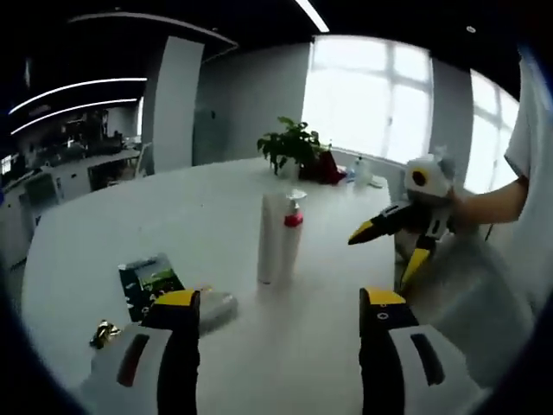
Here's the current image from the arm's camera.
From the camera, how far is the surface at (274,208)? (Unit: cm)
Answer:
23.2 cm.
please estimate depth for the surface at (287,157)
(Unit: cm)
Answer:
98.1 cm.
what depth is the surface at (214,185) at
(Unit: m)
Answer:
0.799 m.
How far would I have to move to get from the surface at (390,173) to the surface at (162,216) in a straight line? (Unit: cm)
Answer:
239.1 cm.
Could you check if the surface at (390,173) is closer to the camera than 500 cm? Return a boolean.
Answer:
True
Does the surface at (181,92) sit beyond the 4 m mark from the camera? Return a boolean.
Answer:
False
